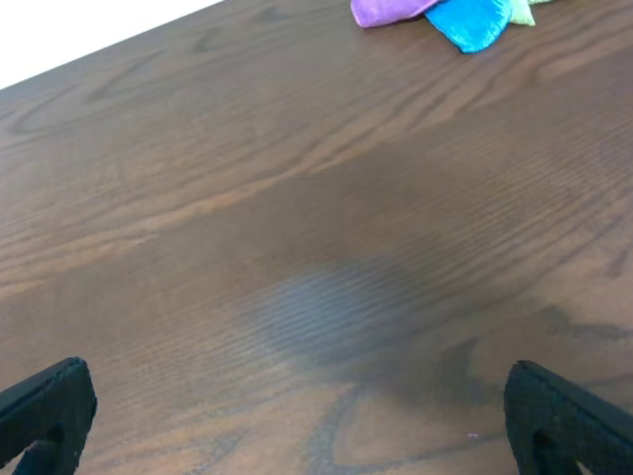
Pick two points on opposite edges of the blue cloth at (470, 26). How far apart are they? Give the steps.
True size ≈ 6.7 cm
Endpoints: (435, 26), (505, 26)
Apparent size = 505 − 435 = 70 px
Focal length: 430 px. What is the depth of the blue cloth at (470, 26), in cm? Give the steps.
Depth = focal length × true size ÷ apparent size = 430 × 6.7 ÷ 70 = 41.2 cm
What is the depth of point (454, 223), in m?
0.322
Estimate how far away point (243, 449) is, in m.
0.264
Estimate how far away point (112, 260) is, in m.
0.369
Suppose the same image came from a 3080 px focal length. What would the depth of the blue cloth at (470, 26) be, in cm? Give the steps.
Depth = focal length × true size ÷ apparent size = 3080 × 6.7 ÷ 70 = 294.8 cm
